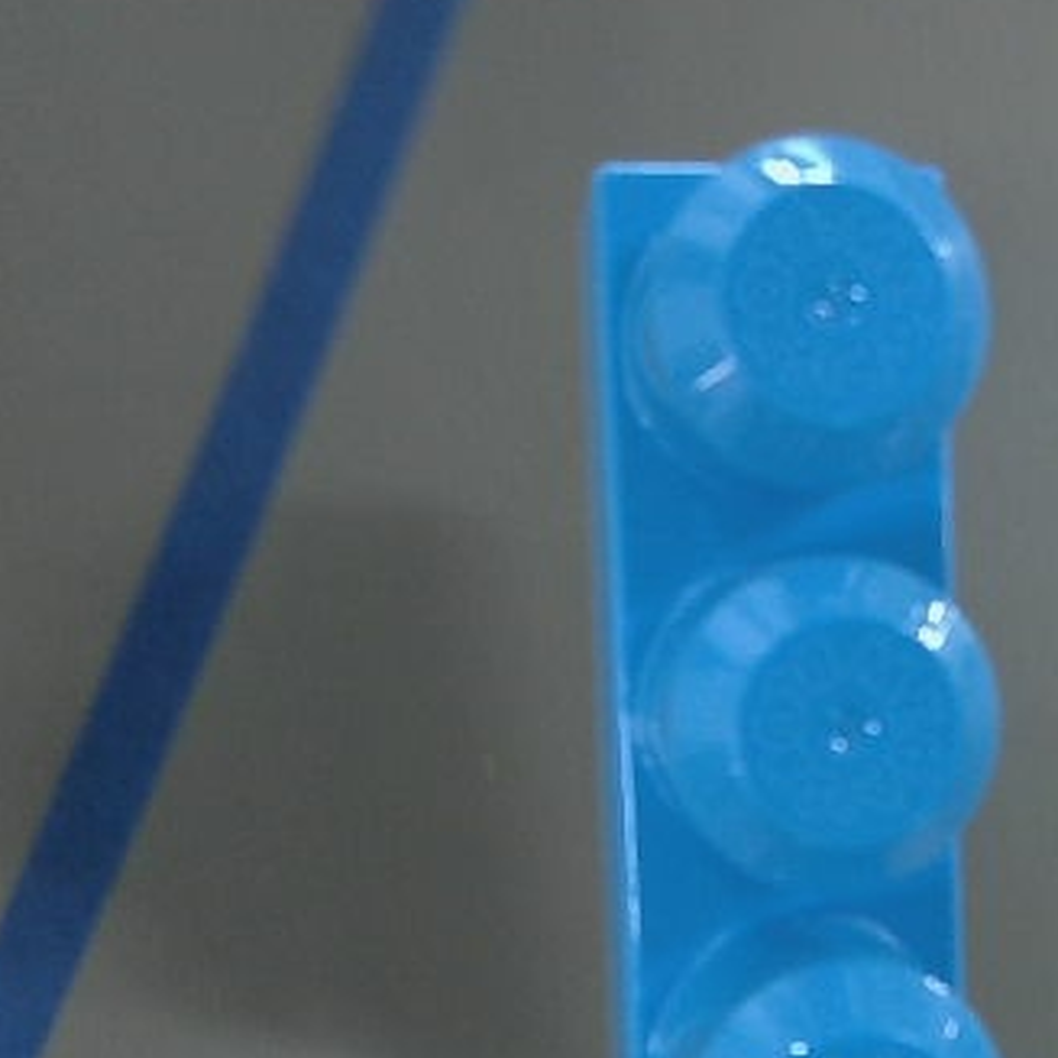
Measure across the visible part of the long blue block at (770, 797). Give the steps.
True size ≈ 3.1 cm
Endpoints: (608, 802), (980, 791)
Size in the image = √((980 − 608)² + (802 − 791)²) = 372 px
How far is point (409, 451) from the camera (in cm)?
19.0
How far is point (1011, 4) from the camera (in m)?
0.211
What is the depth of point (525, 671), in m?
0.191
